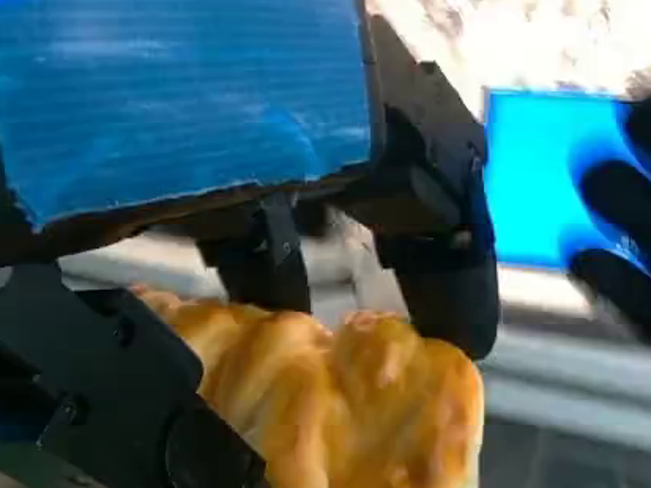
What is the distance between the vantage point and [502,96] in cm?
115.9

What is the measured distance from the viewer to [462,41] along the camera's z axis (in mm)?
5218

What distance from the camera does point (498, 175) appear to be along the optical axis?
115.5cm

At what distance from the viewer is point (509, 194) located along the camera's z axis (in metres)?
1.15

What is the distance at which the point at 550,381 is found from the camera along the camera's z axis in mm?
1023

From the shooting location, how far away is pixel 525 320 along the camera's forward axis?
1.10 m

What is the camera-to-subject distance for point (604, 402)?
1004 millimetres

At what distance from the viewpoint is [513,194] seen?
1.15m
